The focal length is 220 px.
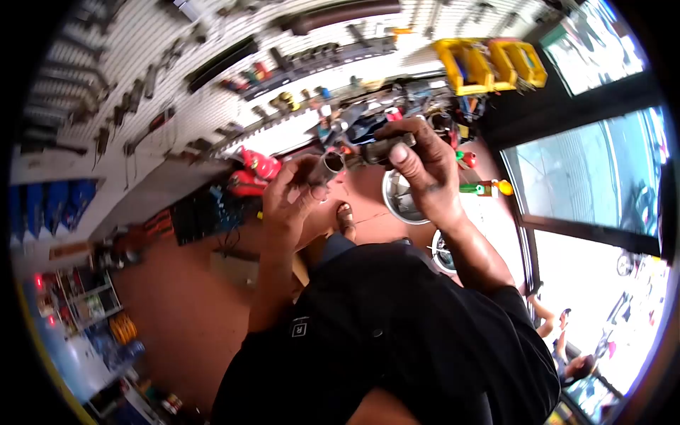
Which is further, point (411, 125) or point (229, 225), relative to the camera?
point (229, 225)

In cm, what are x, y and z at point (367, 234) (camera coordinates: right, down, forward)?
(14.7, 13.8, 130.0)

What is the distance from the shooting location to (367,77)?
634 millimetres

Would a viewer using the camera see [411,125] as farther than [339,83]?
No

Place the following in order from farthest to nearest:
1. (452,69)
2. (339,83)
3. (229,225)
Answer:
(229,225)
(339,83)
(452,69)

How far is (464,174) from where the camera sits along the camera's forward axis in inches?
48.99

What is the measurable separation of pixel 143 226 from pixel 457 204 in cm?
189.5

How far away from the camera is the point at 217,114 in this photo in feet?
1.76

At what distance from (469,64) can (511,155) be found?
3.572ft

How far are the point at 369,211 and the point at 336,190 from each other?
249 millimetres

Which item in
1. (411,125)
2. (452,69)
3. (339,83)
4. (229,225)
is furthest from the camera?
(229,225)

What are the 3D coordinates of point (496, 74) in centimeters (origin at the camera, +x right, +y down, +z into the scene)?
(50.2, -44.9, 47.2)

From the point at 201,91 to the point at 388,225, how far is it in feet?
3.74

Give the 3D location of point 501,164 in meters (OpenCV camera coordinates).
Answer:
(1.143, -0.344, 1.245)

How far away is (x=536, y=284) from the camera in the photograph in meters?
1.26

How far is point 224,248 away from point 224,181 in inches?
14.58

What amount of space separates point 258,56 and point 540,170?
74.86 inches

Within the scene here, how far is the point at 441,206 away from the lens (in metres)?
0.21

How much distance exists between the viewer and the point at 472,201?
139.0 centimetres

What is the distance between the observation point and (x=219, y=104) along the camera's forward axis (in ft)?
1.59

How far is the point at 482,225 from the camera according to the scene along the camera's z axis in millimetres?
1352

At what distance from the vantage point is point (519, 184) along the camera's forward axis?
119.9cm
